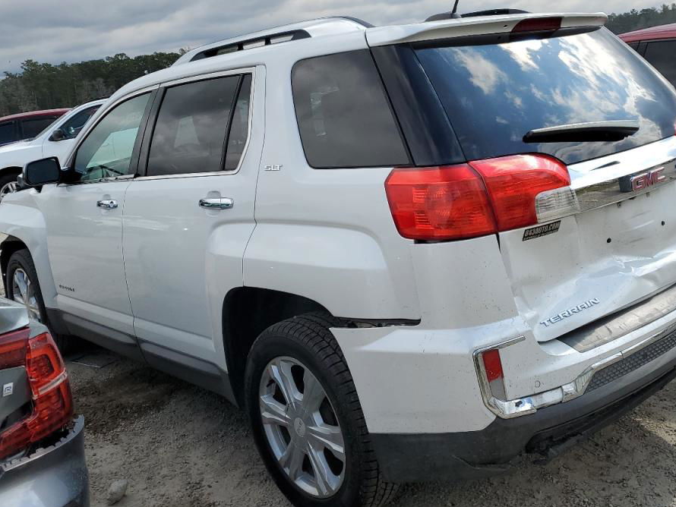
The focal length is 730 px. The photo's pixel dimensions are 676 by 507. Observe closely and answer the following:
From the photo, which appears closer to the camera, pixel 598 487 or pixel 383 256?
pixel 383 256

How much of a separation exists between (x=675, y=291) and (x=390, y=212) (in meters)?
1.21

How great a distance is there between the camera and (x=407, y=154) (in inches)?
91.2

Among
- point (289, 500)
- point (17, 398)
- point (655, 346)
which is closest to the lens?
point (17, 398)

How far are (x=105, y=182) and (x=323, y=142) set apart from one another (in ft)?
5.88

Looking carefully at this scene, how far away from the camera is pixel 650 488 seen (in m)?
2.80

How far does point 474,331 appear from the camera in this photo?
2.20 m

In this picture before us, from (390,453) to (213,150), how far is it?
154cm

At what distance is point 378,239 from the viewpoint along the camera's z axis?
234 cm

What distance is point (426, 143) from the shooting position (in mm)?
2286

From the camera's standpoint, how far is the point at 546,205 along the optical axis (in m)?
2.26

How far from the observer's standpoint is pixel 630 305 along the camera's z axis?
2518mm

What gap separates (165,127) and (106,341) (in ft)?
4.54

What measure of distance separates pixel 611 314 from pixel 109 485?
7.86ft

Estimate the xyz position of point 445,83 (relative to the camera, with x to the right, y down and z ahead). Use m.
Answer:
(0.36, -0.57, 2.39)

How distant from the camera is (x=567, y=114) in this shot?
2522 mm

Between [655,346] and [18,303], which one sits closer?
[18,303]

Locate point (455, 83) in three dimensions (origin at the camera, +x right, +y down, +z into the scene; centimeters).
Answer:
(39, -57, 240)

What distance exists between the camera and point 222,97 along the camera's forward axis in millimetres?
3221

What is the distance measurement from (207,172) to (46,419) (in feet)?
4.57

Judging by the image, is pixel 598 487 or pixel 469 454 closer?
pixel 469 454

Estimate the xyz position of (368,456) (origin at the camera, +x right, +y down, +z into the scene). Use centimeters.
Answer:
(11, 70, 252)

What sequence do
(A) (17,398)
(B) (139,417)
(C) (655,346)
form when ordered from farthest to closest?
(B) (139,417), (C) (655,346), (A) (17,398)
